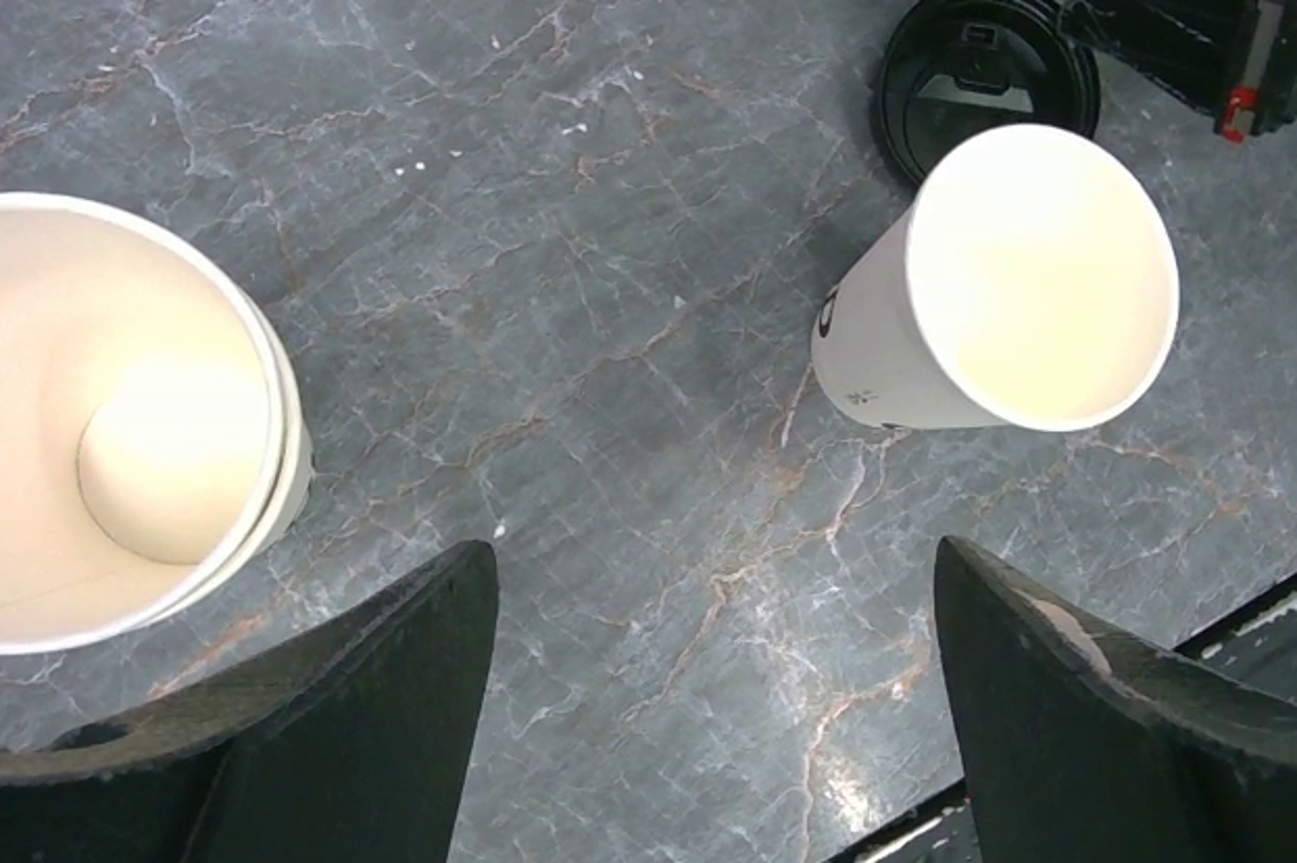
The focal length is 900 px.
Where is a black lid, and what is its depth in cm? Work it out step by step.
Pixel: (983, 69)
Opposite edges: (873, 101), (1076, 45)
Size in the image = sqrt((1076 - 873)^2 + (101 - 45)^2) = 211 px
True size ≈ 8.7 cm
Distance = focal length * true size / size in the image = 900 * 8.7 / 211 = 37.1 cm
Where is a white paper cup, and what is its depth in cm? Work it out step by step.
Pixel: (993, 322)
Opposite edges: (993, 423), (997, 127)
Size in the image = sqrt((997 - 993)^2 + (423 - 127)^2) = 296 px
True size ≈ 8.4 cm
Distance = focal length * true size / size in the image = 900 * 8.4 / 296 = 25.5 cm
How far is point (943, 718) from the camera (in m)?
0.350
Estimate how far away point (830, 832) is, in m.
0.333
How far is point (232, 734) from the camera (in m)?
0.073
